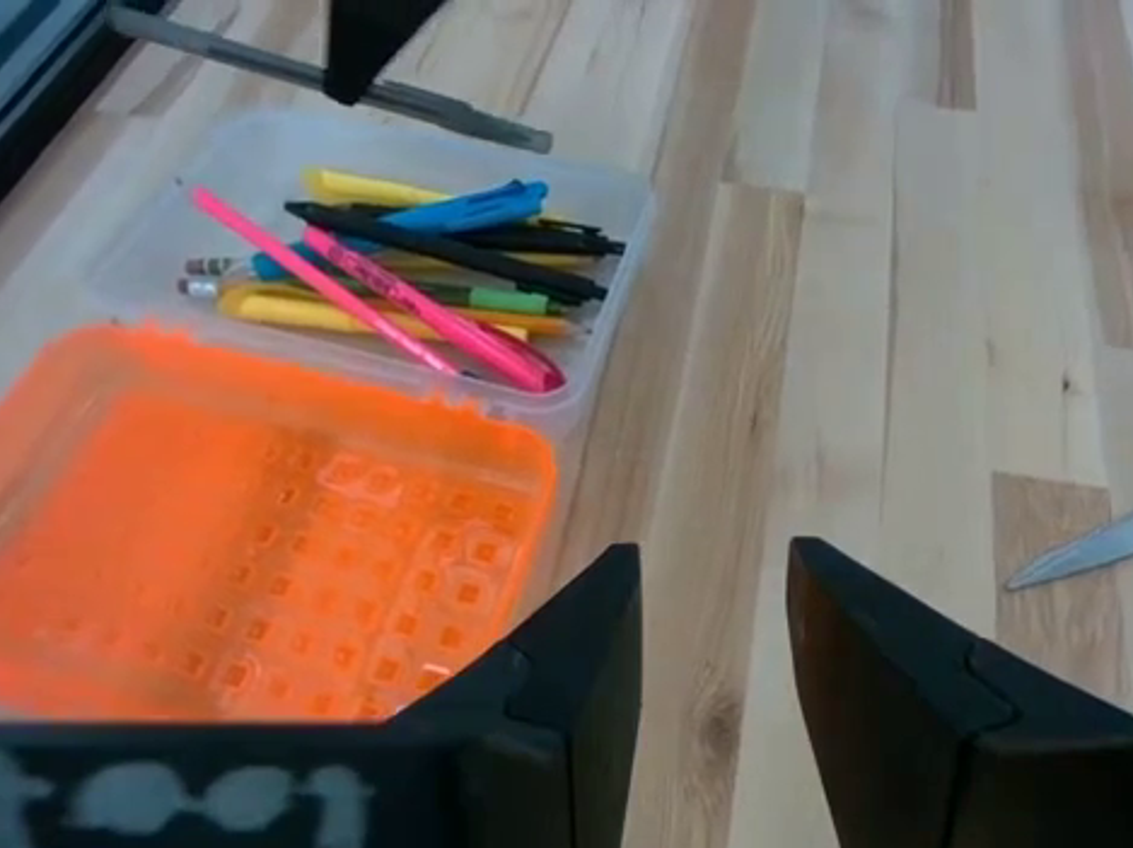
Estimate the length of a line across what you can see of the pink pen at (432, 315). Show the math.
Real span ≈ 12.7 cm
Edges: (305, 243), (557, 386)
Span in pixels = √((557 - 305)² + (386 - 243)²) = 290 px
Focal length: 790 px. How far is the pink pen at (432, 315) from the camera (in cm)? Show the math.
Depth = focal length × real span / span in pixels = 790 × 12.7 / 290 = 34.6 cm
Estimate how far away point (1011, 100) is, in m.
0.43
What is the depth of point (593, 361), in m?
0.34
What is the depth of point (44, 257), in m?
0.37
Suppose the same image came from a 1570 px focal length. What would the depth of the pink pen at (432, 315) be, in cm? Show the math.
Depth = focal length × real span / span in pixels = 1570 × 12.7 / 290 = 68.8 cm
